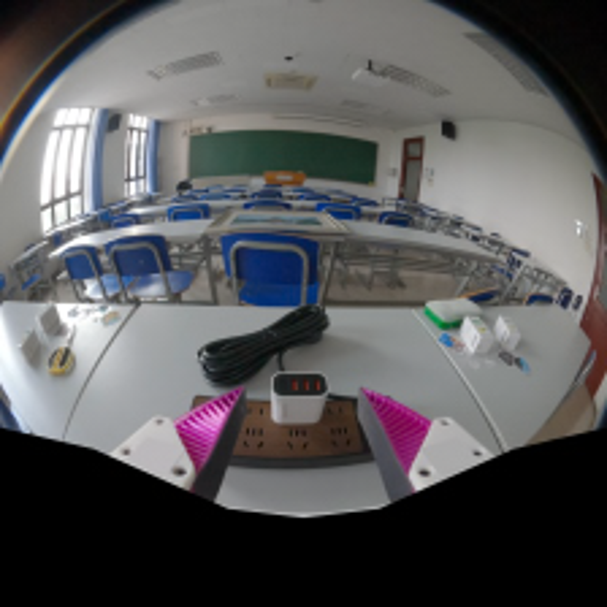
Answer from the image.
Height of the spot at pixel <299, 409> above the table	63mm
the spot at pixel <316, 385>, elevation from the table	85mm
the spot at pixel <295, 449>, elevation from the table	33mm
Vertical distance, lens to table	247mm
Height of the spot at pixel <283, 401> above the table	76mm
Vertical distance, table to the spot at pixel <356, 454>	30mm
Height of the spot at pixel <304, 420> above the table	38mm
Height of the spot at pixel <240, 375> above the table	18mm
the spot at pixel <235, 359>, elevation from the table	37mm
